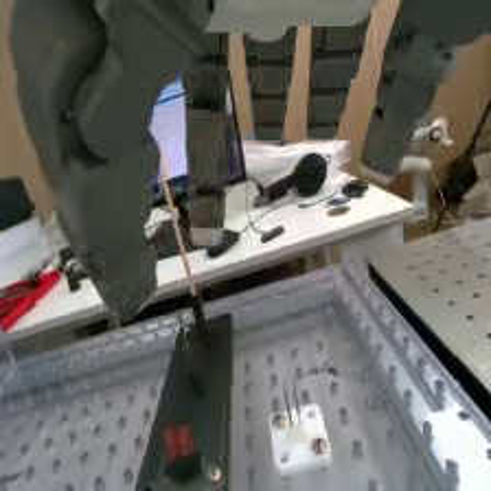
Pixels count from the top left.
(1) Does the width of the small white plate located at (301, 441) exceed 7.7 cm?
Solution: No.
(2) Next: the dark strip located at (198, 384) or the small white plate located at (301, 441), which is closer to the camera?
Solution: The small white plate.
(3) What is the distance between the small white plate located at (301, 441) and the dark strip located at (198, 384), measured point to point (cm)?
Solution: 11.3 cm.
